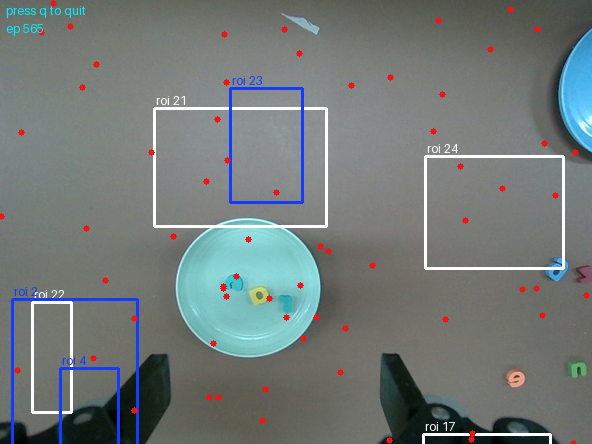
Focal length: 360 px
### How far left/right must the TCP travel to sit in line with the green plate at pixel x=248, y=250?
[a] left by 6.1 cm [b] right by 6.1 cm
[a]

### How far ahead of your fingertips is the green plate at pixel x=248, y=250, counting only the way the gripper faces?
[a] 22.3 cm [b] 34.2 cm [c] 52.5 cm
[b]

